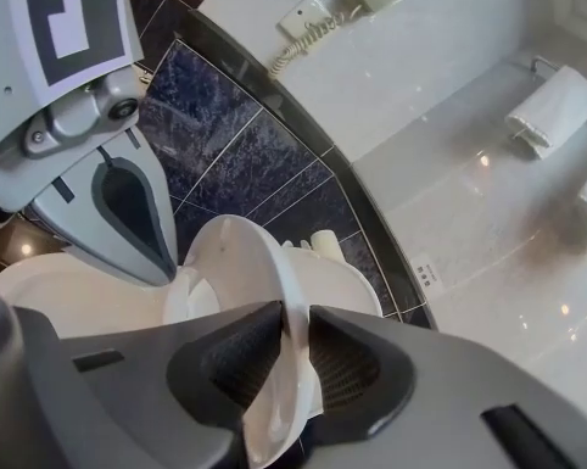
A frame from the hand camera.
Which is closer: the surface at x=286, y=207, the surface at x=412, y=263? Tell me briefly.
Should be the surface at x=412, y=263.
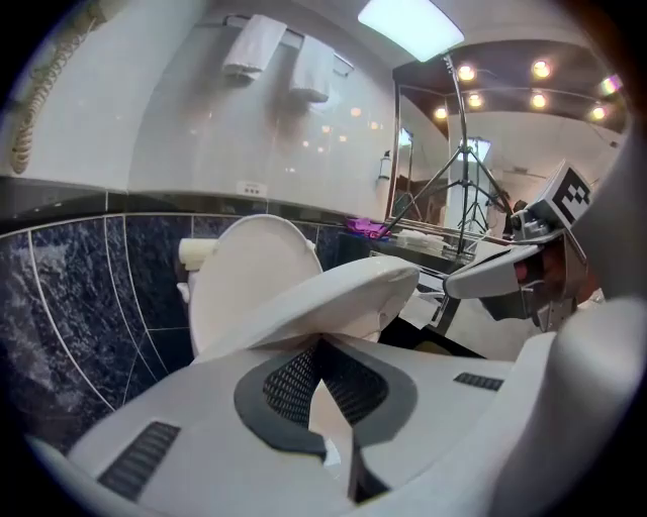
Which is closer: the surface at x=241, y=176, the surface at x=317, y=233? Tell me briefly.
Should be the surface at x=241, y=176.
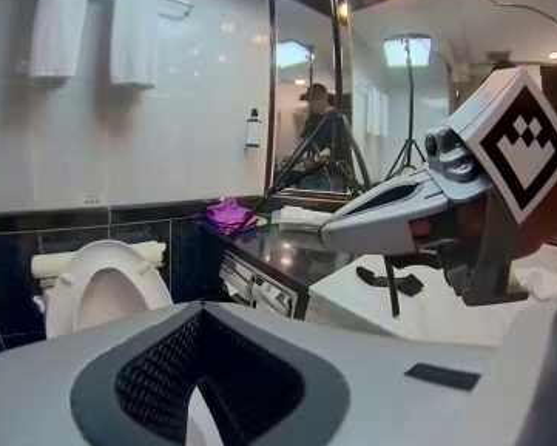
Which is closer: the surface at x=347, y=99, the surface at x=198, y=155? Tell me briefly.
Should be the surface at x=198, y=155.
